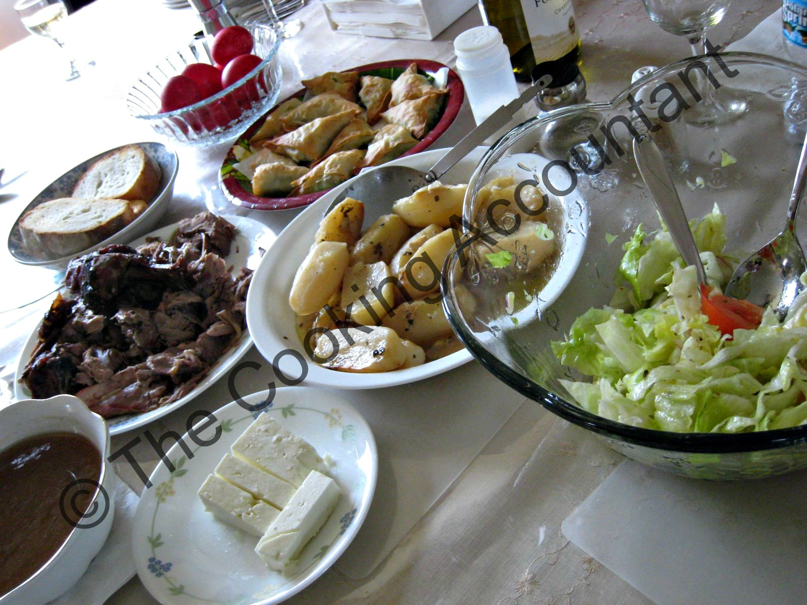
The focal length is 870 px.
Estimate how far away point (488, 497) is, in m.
0.600
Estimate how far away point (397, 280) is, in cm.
70.0
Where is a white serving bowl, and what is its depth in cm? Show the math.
Location: (290, 258)
Edge pixels: (278, 365), (434, 149)
Size in the image = sqrt((434 - 278)**2 + (365 - 149)**2) = 266 px
Physical size ~ 22.5 cm
Depth = focal length * physical size / size in the image = 870 * 22.5 / 266 = 73.6 cm
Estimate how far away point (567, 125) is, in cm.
60.8
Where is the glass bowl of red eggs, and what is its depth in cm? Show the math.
Location: (210, 87)
Edge pixels: (137, 118), (279, 45)
Size in the image = sqrt((279 - 137)**2 + (118 - 45)**2) = 160 px
Physical size ~ 19.2 cm
Depth = focal length * physical size / size in the image = 870 * 19.2 / 160 = 104.4 cm
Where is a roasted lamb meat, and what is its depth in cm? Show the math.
Location: (142, 321)
Edge pixels: (34, 395), (234, 236)
Size in the image = sqrt((234 - 34)**2 + (395 - 236)**2) = 256 px
Physical size ~ 23.0 cm
Depth = focal length * physical size / size in the image = 870 * 23.0 / 256 = 78.2 cm
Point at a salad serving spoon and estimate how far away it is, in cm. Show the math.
Location: (420, 178)
Edge pixels: (325, 214), (551, 81)
Size in the image = sqrt((551 - 325)**2 + (214 - 81)**2) = 262 px
Physical size ~ 23.7 cm
Depth = focal length * physical size / size in the image = 870 * 23.7 / 262 = 78.7 cm
